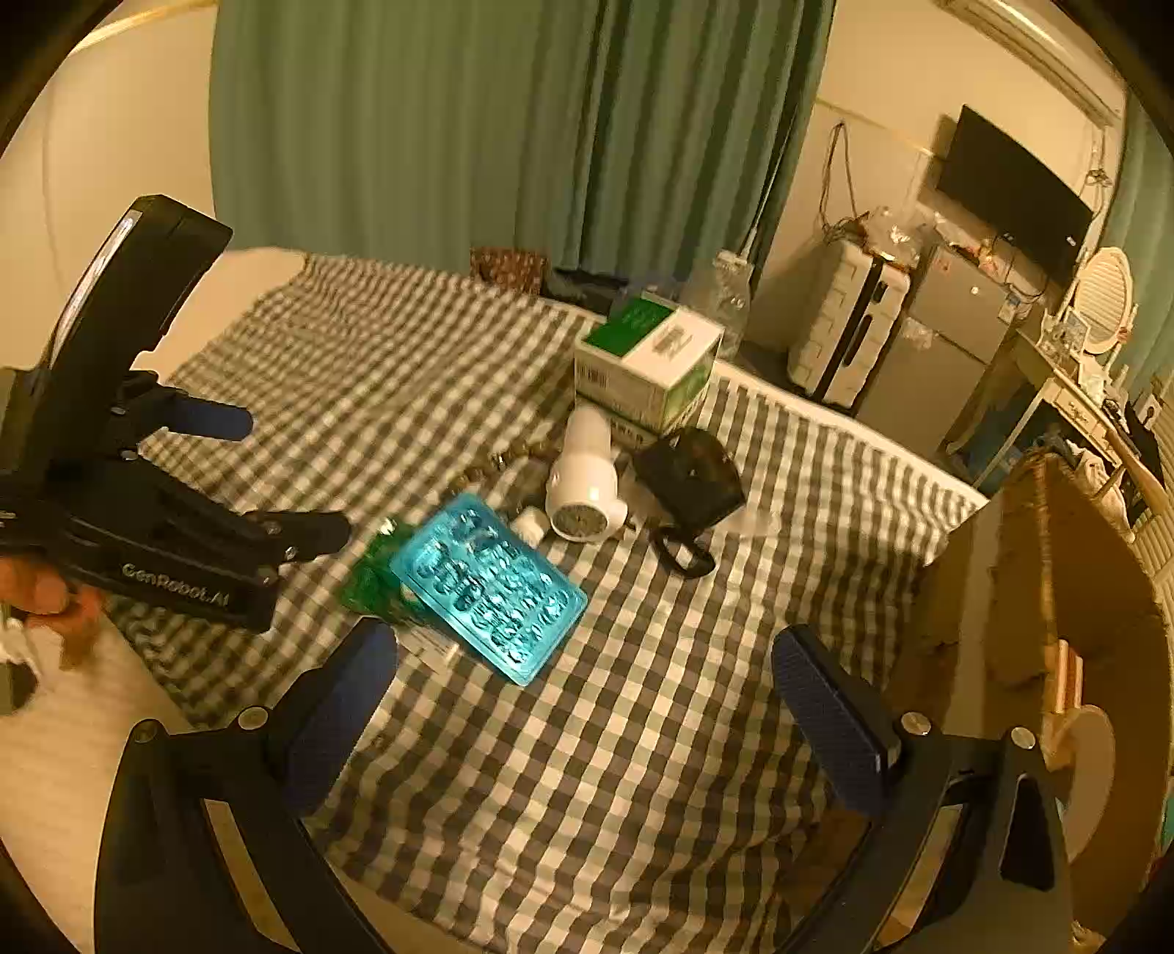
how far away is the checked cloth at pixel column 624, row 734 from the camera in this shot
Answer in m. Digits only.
0.208

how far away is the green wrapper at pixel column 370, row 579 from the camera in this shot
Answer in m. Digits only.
0.229

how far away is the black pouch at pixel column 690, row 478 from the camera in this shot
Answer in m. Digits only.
0.288

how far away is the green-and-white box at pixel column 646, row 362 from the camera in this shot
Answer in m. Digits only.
0.290

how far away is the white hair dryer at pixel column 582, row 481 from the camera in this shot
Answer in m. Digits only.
0.264

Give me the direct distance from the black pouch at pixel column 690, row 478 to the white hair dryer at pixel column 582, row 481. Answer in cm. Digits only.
7.3

